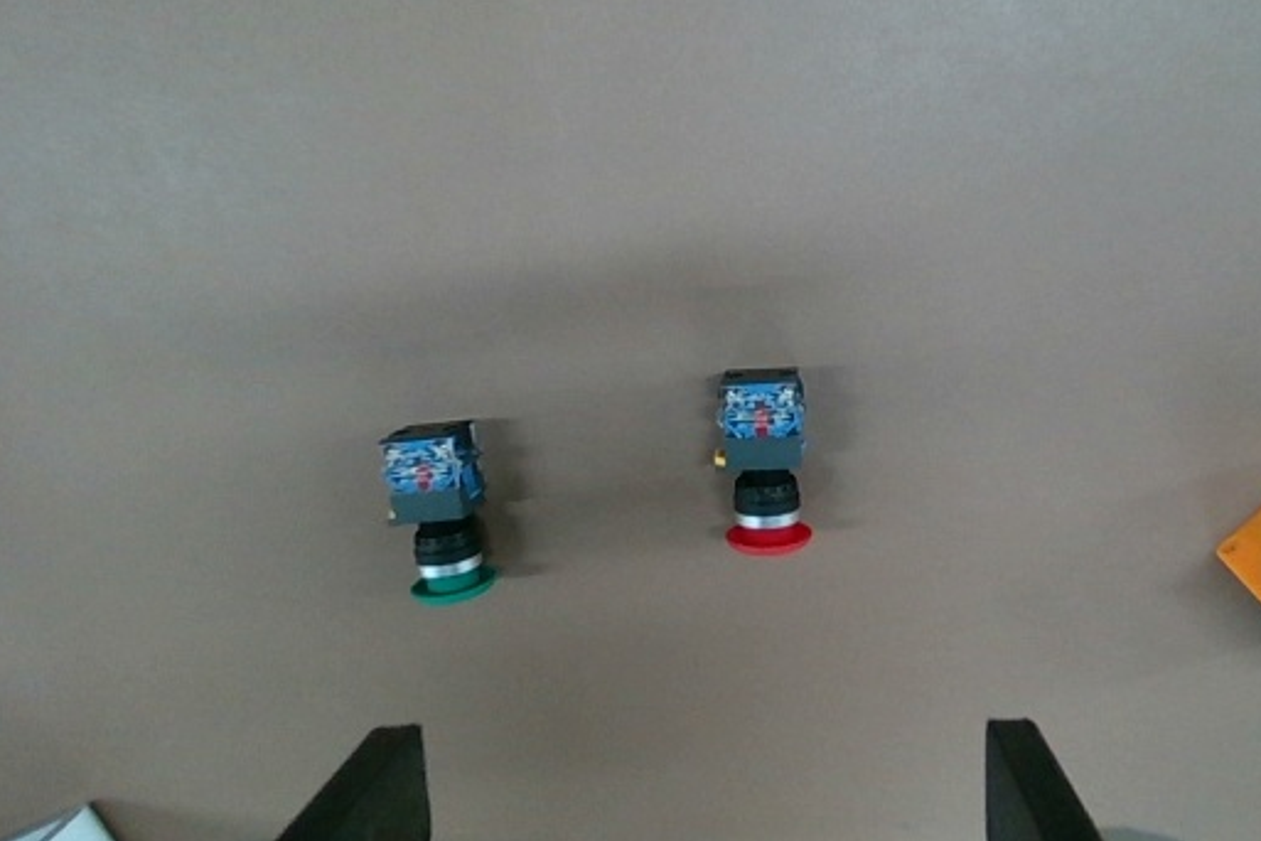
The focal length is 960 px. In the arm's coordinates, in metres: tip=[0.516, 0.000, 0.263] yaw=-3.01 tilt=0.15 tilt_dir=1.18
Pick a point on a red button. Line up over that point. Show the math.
Red button: pixel (765, 448)
Where the gripper would land: (781, 392)
Error right in the picture ~ -0.006 m
Error up in the picture ~ -0.024 m
Picture right, in the arm's axes = (cos(yaw), sin(yaw)) = (cos(-3.01), sin(-3.01)) = (-0.991, -0.131)
Picture up, in the arm's axes = (-sin(yaw), cos(yaw)) = (0.131, -0.991)
Move = error right * picture right + error up * picture up = -0.006 * (-0.991, -0.131) + (-0.024) * (0.131, -0.991) = (0.003, 0.025) m
Goal = tip + move = (0.516, 0.000) + (0.003, 0.025) = (0.519, 0.025) m
Distance to move = sqrt(0.003**2 + 0.025**2) = 0.025 m
Already lined up (within 0.02 m)? 0.025 >= 0.02, so no
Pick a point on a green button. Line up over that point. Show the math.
Green button: pixel (438, 512)
Where the gripper would land: (781, 392)
Error right in the picture ~ -0.150 m
Error up in the picture ~ -0.054 m
Picture right, in the arm's axes = (cos(yaw), sin(yaw)) = (cos(-3.01), sin(-3.01)) = (-0.991, -0.131)
Picture up, in the arm's axes = (-sin(yaw), cos(yaw)) = (0.131, -0.991)
Move = error right * picture right + error up * picture up = -0.150 * (-0.991, -0.131) + (-0.054) * (0.131, -0.991) = (0.142, 0.073) m
Goal = tip + move = (0.516, 0.000) + (0.142, 0.073) = (0.658, 0.073) m
Distance to move = sqrt(0.142**2 + 0.073**2) = 0.160 m
Already lined up (within 0.02 m)? 0.160 >= 0.02, so no
